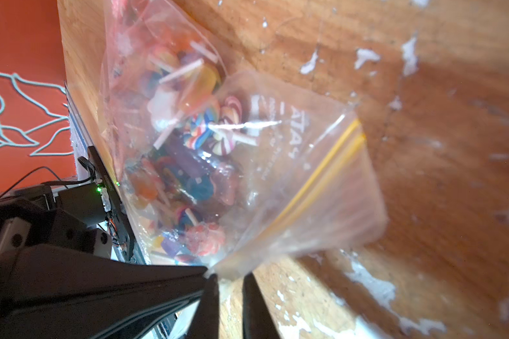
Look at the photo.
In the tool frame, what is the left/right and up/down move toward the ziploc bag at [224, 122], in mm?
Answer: left by 5 mm; up by 56 mm
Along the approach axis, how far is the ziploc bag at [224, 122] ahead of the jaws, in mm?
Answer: 41 mm
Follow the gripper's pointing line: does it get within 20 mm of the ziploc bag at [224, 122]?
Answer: no
